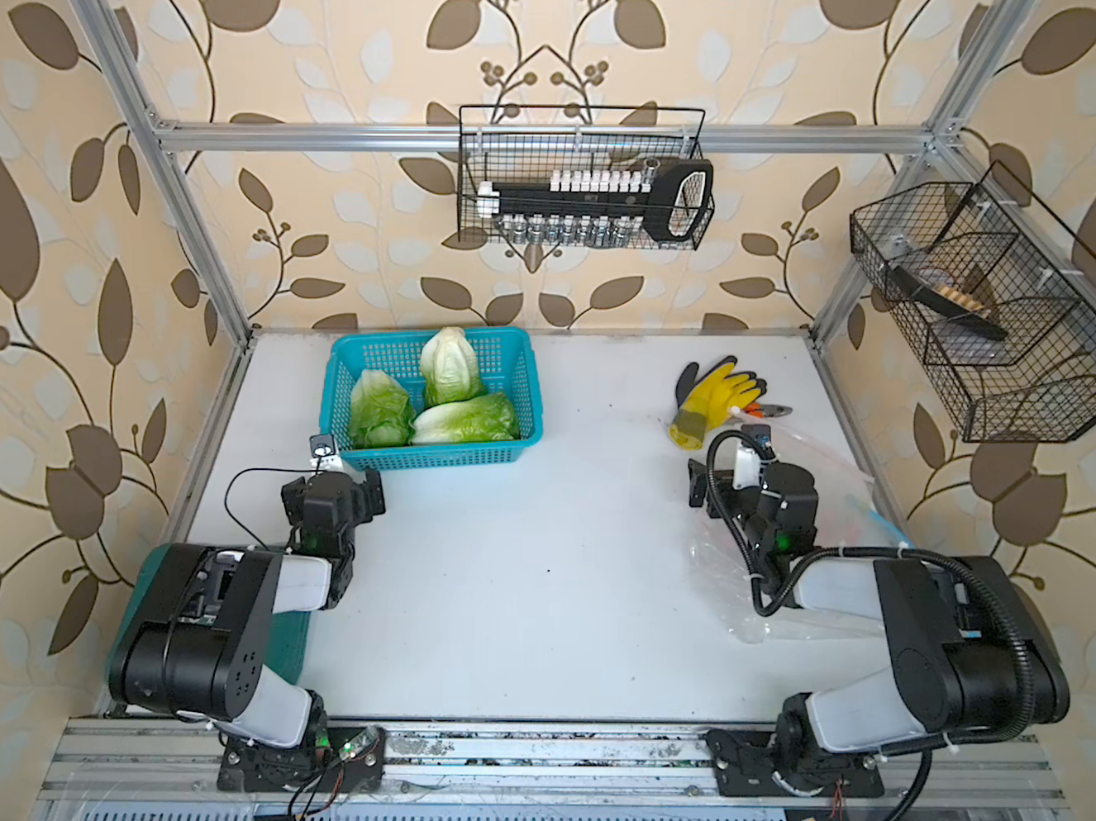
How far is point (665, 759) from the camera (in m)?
0.761
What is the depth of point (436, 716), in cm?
79.7
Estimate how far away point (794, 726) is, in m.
0.666
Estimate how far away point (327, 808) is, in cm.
72.8
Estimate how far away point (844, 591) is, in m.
0.595
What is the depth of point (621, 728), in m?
0.777
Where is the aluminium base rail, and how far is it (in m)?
(545, 788), 0.747 m
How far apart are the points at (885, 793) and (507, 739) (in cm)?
45.8
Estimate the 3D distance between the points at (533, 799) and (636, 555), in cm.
34.6
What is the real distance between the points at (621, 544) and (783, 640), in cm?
24.8
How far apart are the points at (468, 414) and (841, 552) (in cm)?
54.4
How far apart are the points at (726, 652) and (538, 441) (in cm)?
39.5
